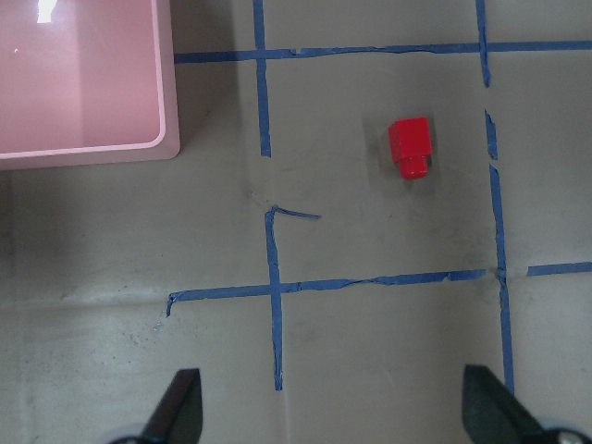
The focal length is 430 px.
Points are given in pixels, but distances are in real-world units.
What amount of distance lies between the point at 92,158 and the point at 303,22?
249 mm

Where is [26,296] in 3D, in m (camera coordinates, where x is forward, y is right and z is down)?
(0.422, -0.267, 0.073)

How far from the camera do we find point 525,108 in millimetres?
459

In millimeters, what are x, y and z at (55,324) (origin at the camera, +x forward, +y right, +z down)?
(423, -239, 101)

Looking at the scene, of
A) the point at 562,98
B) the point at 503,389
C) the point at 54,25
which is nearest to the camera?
the point at 503,389

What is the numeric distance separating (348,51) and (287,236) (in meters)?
0.20

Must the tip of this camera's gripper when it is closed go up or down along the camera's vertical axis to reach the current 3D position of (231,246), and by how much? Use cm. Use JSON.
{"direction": "up", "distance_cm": 3.3}

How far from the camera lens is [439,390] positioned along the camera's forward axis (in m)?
0.45

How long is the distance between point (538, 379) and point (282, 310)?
0.28 m

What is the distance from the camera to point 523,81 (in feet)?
1.51

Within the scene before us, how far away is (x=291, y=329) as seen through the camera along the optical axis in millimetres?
437

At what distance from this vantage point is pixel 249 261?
0.44 meters

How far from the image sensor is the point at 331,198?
44.4cm

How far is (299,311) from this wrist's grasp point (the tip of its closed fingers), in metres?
0.28

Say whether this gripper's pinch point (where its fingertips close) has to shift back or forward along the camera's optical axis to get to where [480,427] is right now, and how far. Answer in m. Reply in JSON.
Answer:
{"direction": "back", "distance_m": 0.029}

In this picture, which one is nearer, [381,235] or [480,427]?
[480,427]

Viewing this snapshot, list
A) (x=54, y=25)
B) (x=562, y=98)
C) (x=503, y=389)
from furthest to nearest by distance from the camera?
(x=562, y=98)
(x=54, y=25)
(x=503, y=389)

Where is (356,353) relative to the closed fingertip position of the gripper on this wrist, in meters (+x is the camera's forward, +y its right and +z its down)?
(0.281, 0.048, 0.077)

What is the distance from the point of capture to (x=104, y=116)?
42.7 cm

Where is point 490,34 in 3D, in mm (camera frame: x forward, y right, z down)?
(459, 206, -201)

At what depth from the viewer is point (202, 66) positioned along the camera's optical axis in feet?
1.44

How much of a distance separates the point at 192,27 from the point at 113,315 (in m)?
0.30

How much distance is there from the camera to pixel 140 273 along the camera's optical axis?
0.43 metres

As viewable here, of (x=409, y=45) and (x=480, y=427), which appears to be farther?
(x=409, y=45)

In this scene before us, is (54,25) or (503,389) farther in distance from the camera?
(54,25)

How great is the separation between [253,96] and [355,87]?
0.11m

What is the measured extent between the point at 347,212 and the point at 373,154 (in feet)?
0.22
